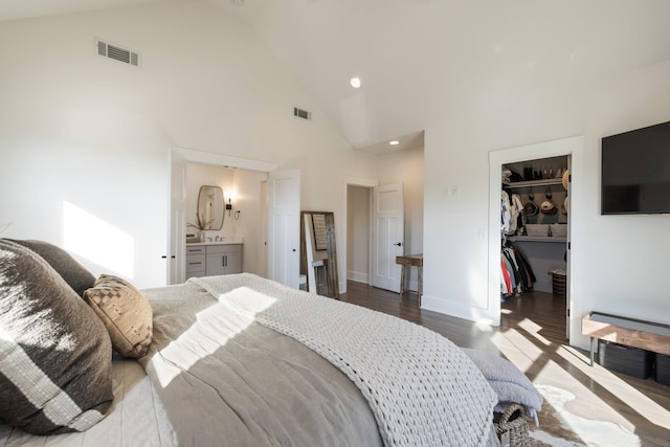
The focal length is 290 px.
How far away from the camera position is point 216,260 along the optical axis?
5.21m

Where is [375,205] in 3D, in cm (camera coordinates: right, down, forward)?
(81, -36, 586)

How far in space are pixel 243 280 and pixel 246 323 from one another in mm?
833

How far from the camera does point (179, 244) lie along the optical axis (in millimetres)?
3408

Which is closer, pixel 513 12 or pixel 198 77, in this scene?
pixel 513 12

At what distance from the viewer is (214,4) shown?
375 centimetres

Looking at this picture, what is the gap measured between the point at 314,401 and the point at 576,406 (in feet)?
7.33

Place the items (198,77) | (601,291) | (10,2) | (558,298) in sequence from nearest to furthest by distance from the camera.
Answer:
(10,2) → (601,291) → (198,77) → (558,298)

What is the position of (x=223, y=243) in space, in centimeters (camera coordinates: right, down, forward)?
(-202, 36, 528)

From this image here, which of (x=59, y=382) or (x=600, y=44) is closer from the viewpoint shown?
(x=59, y=382)

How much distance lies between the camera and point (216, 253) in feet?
17.1

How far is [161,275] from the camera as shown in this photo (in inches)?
132

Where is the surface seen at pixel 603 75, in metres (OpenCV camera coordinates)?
(2.59, -1.42, 2.82)

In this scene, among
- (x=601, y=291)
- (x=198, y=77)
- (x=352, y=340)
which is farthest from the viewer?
(x=198, y=77)

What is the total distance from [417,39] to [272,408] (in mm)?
3841

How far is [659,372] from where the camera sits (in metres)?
2.35

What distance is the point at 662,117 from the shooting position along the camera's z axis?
8.34 feet

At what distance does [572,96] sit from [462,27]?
1357mm

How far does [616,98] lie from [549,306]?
306cm

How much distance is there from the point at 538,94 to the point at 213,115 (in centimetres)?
391

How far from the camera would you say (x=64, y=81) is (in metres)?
2.81

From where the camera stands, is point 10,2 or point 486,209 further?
point 486,209

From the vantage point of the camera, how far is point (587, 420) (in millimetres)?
1877
